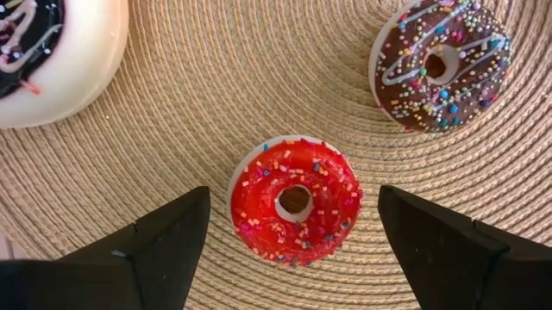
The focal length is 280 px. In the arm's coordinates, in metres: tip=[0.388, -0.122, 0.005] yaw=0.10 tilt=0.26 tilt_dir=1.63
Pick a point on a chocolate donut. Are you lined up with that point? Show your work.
Chocolate donut: pixel (440, 57)
Spot straight below the gripper: (301, 199)
Gap right in the image ≈ 0.053 m
Gap up in the image ≈ 0.055 m
Image right, in the arm's axes = (cos(yaw), sin(yaw)) = (cos(0.10), sin(0.10)) = (0.995, 0.100)
Image up, in the arm's axes = (-sin(yaw), cos(yaw)) = (-0.100, 0.995)
Move = gap right × image right + gap up × image up = 0.053 × (0.995, 0.100) + 0.055 × (-0.100, 0.995) = (0.047, 0.060) m
Goal = tip + move = (0.388, -0.122) + (0.047, 0.060) = (0.435, -0.062) m
Length of the move = √(0.047² + 0.060²) = 0.076 m
Lined up (within 0.02 m)? 0.076 ≥ 0.02, so no
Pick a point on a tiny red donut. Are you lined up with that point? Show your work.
Tiny red donut: pixel (294, 162)
Spot straight below the gripper: (301, 199)
Gap right in the image ≈ -0.003 m
Gap up in the image ≈ 0.016 m
Image right, in the arm's axes = (cos(yaw), sin(yaw)) = (cos(0.10), sin(0.10)) = (0.995, 0.100)
Image up, in the arm's axes = (-sin(yaw), cos(yaw)) = (-0.100, 0.995)
Move = gap right × image right + gap up × image up = -0.003 × (0.995, 0.100) + 0.016 × (-0.100, 0.995) = (-0.005, 0.016) m
Goal = tip + move = (0.388, -0.122) + (-0.005, 0.016) = (0.383, -0.106) m
Length of the move = √((-0.005)² + 0.016²) = 0.017 m
Lined up (within 0.02 m)? 0.017 < 0.02, so yes
